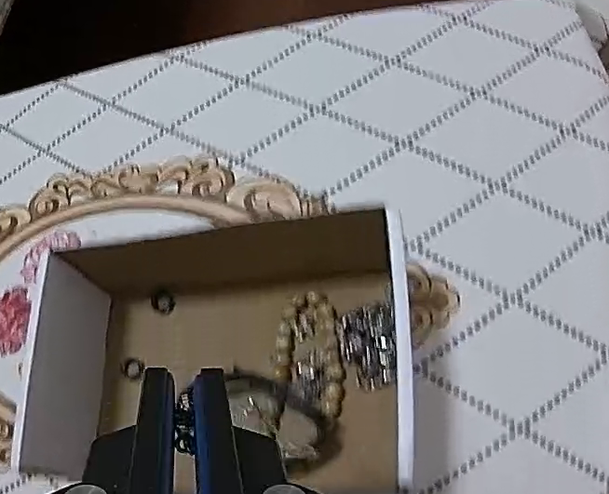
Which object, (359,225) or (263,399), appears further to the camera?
(263,399)

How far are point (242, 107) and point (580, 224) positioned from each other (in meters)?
0.230

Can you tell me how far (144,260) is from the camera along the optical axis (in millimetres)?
293

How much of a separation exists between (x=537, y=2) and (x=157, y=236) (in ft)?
1.037

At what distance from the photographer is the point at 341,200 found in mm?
337

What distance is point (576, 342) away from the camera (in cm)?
27.4

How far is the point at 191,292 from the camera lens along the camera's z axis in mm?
326

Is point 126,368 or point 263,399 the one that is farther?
point 126,368

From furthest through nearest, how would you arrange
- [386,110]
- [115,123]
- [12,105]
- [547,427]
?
1. [12,105]
2. [115,123]
3. [386,110]
4. [547,427]

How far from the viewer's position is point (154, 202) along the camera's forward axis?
36.3 centimetres

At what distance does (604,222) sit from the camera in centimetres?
29.7

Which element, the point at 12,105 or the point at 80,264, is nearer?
the point at 80,264

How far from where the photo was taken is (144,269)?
0.988 ft

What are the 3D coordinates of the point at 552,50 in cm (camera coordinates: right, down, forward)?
(17.4, -12.9, 35.0)

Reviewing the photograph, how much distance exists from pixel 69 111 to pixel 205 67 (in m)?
0.116

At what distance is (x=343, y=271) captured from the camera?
306 millimetres

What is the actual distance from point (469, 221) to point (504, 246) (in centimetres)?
2.4

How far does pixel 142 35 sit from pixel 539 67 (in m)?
0.942

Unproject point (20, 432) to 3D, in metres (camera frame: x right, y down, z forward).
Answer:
(-0.129, 0.088, 0.235)

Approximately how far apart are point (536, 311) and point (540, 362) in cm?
2.7

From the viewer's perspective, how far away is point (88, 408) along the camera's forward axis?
0.972 feet

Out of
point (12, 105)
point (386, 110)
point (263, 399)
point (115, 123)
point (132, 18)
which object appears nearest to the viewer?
point (263, 399)

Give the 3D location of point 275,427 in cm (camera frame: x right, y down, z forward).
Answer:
(-1.3, 9.1, 28.3)
